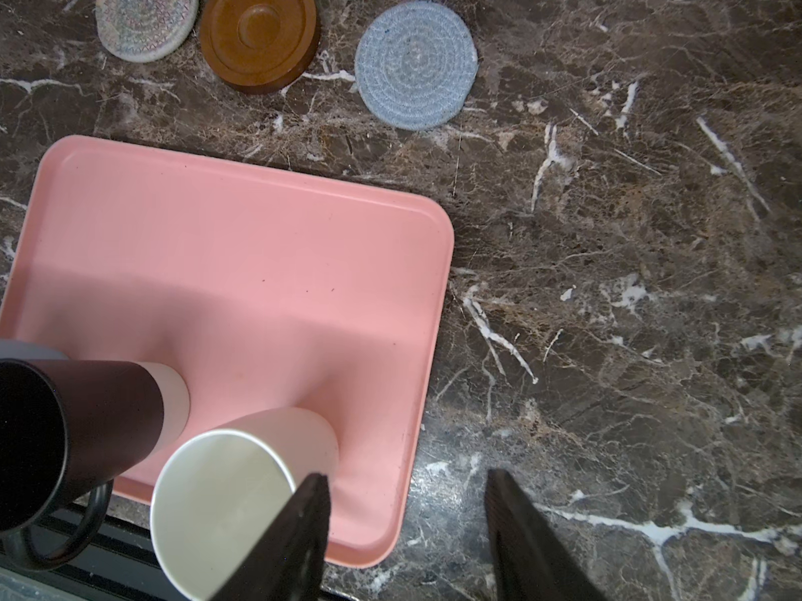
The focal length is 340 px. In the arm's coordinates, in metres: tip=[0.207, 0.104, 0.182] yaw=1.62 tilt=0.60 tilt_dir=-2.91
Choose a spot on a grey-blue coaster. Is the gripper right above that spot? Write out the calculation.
Grey-blue coaster: pixel (416, 59)
Where the gripper would land: (431, 394)
Error right in the image: about -0.009 m
Error up in the image: about 0.262 m
Image right, in the arm's axes = (cos(yaw), sin(yaw)) = (cos(1.62), sin(1.62)) = (-0.049, 0.999)
Image up, in the arm's axes = (-sin(yaw), cos(yaw)) = (-0.999, -0.049)
Move = error right * image right + error up * image up = -0.009 * (-0.049, 0.999) + 0.262 * (-0.999, -0.049) = (-0.261, -0.022) m
Target = tip + move = (0.207, 0.104) + (-0.261, -0.022) = (-0.054, 0.082) m
Distance to move = sqrt((-0.261)^2 + (-0.022)^2) = 0.262 m
Lined up (within 0.02 m)? 0.262 >= 0.02, so no
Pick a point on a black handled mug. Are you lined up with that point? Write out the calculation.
Black handled mug: pixel (42, 428)
Where the gripper would land: (431, 394)
Error right in the image: about -0.273 m
Error up in the image: about -0.019 m
Image right, in the arm's axes = (cos(yaw), sin(yaw)) = (cos(1.62), sin(1.62)) = (-0.049, 0.999)
Image up, in the arm's axes = (-sin(yaw), cos(yaw)) = (-0.999, -0.049)
Move = error right * image right + error up * image up = -0.273 * (-0.049, 0.999) + (-0.019) * (-0.999, -0.049) = (0.032, -0.272) m
Target = tip + move = (0.207, 0.104) + (0.032, -0.272) = (0.239, -0.168) m
Distance to move = sqrt(0.032^2 + (-0.272)^2) = 0.274 m
Lined up (within 0.02 m)? 0.274 >= 0.02, so no
